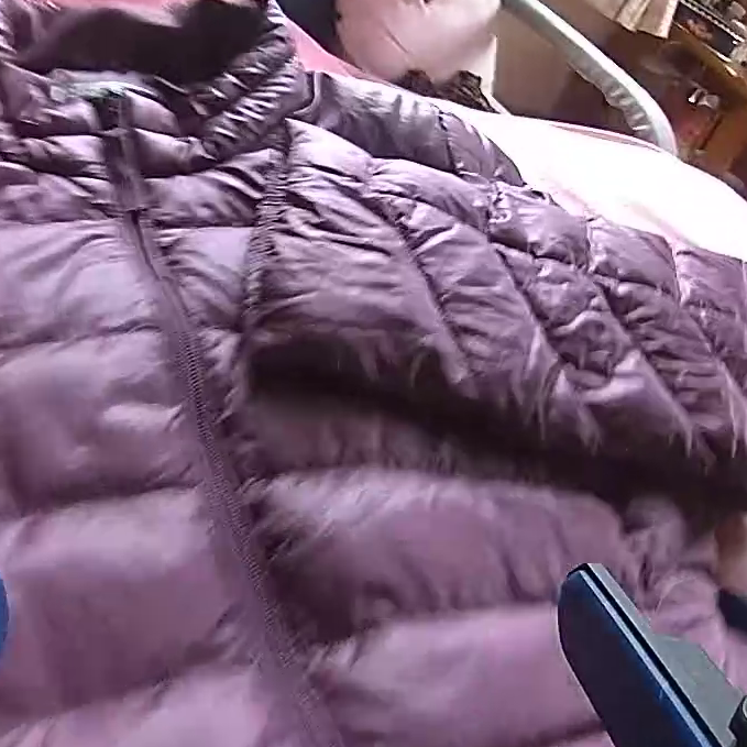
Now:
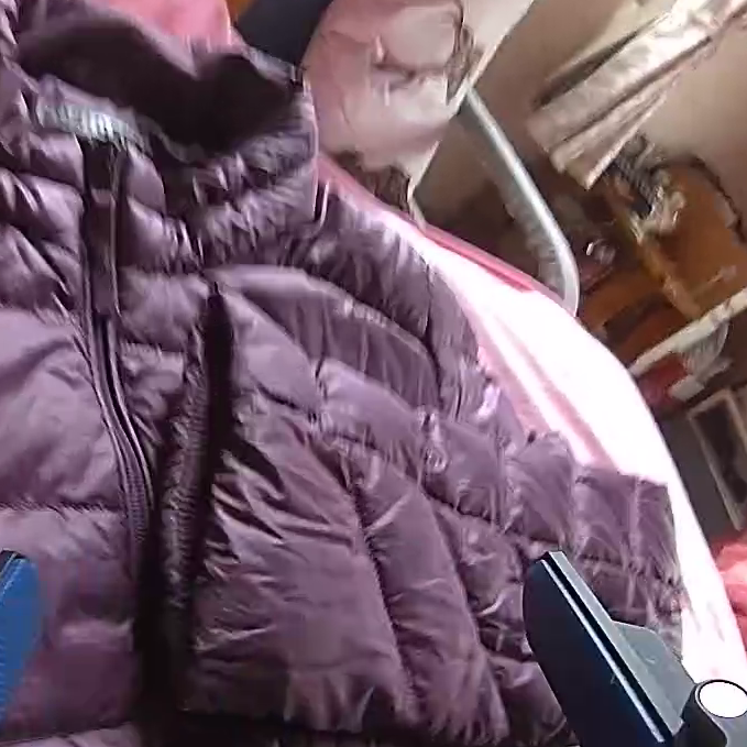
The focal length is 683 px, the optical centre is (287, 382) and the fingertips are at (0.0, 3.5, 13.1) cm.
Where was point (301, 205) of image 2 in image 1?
[294, 89]
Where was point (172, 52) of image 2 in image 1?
[152, 16]
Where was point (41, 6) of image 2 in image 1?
[34, 21]
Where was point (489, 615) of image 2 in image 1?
[565, 333]
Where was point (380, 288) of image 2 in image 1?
[391, 139]
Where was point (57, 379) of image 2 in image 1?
[97, 258]
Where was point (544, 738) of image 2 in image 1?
[652, 456]
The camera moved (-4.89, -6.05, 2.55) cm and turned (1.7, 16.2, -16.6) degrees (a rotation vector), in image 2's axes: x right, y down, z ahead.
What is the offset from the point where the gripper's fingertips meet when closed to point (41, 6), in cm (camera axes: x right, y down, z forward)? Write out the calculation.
In image 1: (34, 21)
Lens distortion: too large to triangulate
Depth by eye ≈ 22.9 cm
Right of the camera ≈ -9.8 cm
Down from the camera ≈ -15.0 cm
From the fingertips = (right, down, depth) - fingertips = (-9.8, -15.0, 22.9) - (0.0, 3.5, 13.1) = (-9.8, -18.5, 9.8) cm
Would closing now pinch that exact spot? no
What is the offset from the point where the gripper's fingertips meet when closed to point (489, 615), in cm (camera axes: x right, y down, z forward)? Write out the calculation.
In image 1: (565, 333)
Lens distortion: significant, but it mostly cancels in the depth
Without the rotation = (565, 333) rotated by (-1.7, -16.2, 16.6) degrees = (360, 405)
Disparity in y = 405 - 615 = -210 px
Pixels from centre = 405 - 382 = 23 px
Depth = (focal length * move down - pixels from centre * move ahead) / disparity = (683 * (-6.05) - 23 * 2.55) / (-210) = (-4132.15 - 58.65) / (-210) = -4190.8 / (-210) = 20.0 cm
Right of the camera ≈ 6.4 cm
Down from the camera ≈ 7.4 cm
From the fingertips = (right, down, depth) - fingertips = (6.4, 7.4, 20.0) - (0.0, 3.5, 13.1) = (6.4, 3.9, 6.9) cm
Would closing now pinch that exact spot? no
